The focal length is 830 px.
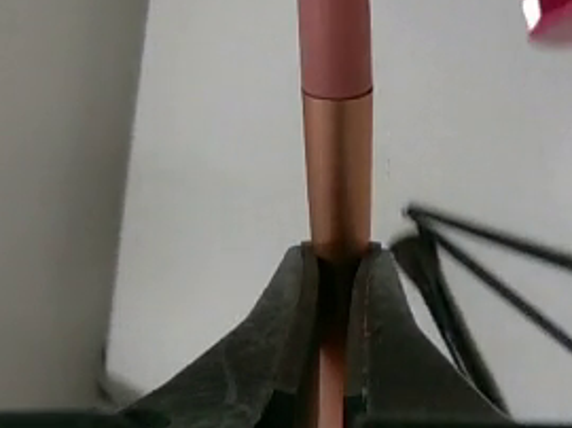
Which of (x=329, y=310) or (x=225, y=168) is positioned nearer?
(x=329, y=310)

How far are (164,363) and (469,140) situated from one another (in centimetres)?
32.5

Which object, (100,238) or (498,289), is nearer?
(498,289)

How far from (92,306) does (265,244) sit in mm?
287

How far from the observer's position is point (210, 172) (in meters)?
0.622

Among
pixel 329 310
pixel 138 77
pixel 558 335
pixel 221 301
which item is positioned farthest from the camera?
pixel 138 77

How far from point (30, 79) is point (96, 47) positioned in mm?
66

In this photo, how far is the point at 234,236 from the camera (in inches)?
23.37

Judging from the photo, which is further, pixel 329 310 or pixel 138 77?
pixel 138 77

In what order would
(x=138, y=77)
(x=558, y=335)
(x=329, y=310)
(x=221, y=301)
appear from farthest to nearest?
(x=138, y=77), (x=221, y=301), (x=558, y=335), (x=329, y=310)

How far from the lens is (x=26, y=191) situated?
2.442 feet

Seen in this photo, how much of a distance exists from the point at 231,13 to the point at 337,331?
53.5 centimetres

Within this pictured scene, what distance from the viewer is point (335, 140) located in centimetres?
12.4

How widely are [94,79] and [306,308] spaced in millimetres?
685

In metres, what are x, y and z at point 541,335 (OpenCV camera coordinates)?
(0.124, 0.059, 0.397)

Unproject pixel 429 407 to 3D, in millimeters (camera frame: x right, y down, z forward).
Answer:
(14, 19, 80)

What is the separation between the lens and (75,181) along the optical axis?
767 mm

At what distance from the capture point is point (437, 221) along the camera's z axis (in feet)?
1.475

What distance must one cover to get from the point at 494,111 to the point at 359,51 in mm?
325

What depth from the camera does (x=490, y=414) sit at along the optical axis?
0.259ft

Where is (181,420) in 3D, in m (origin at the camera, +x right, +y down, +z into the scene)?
(-0.009, 0.019, 0.078)

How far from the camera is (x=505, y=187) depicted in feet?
1.373

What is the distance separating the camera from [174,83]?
0.668 m
